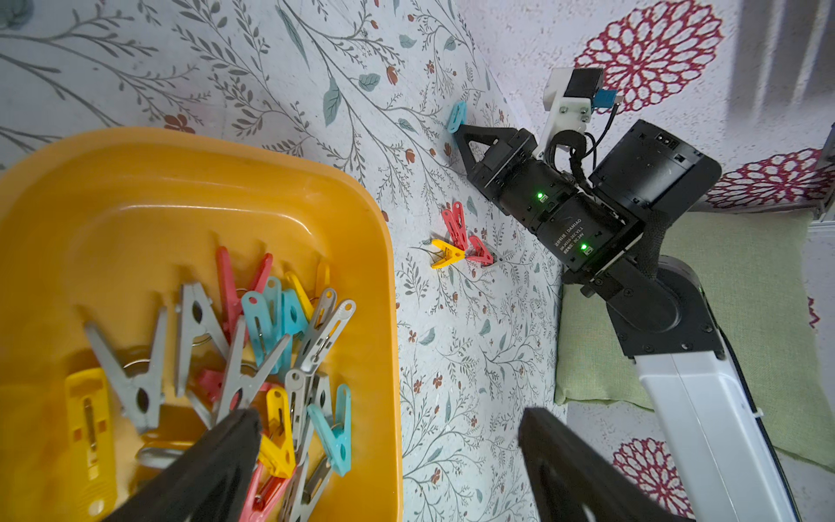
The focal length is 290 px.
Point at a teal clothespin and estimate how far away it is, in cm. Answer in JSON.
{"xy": [335, 436], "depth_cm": 20.5}
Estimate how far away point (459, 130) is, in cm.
35.7
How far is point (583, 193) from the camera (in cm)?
26.2
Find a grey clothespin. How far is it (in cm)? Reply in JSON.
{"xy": [137, 390], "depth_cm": 13.9}
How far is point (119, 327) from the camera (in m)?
0.14
